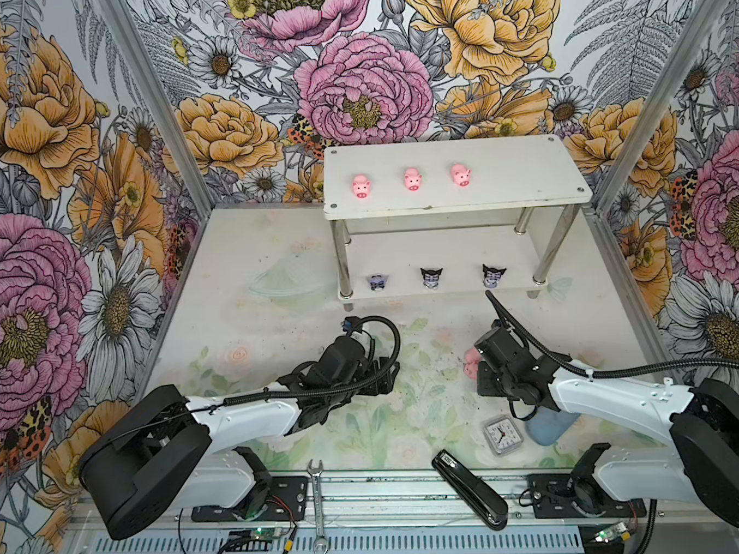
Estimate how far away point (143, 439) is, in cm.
47.1
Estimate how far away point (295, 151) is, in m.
1.119
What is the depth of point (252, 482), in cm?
63.2
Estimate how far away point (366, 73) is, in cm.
95.9
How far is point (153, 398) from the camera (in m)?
0.466
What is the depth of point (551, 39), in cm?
91.1
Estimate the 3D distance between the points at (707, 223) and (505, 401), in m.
0.571
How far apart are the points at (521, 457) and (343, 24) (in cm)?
95.1
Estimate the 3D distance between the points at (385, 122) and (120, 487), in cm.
88.2
